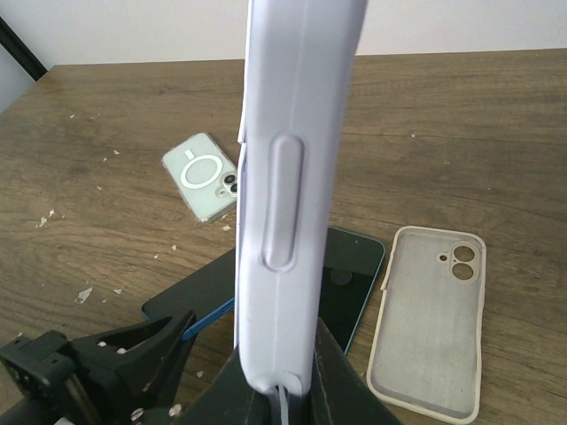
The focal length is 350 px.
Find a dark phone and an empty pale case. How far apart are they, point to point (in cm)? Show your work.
Dark phone: pixel (347, 288), depth ≈ 30.4 cm
Empty pale case: pixel (430, 332), depth ≈ 27.3 cm
Difference across the image ≈ 6.6 cm
Depth difference = 30.4 - 27.3 = 3.1 cm
Total distance = sqrt(difference across the image^2 + depth difference^2) = sqrt(6.6^2 + 3.1^2) = 7.3 cm
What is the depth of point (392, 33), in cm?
47.8
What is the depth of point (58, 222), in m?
0.464
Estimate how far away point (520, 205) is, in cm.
31.7
